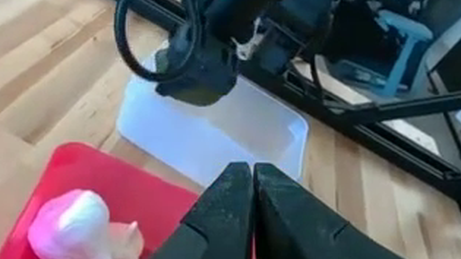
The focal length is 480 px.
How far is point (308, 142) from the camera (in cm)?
64.6
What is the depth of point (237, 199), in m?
0.08
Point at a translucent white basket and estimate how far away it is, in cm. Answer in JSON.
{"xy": [246, 129], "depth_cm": 56.5}
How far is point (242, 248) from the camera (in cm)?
6.6
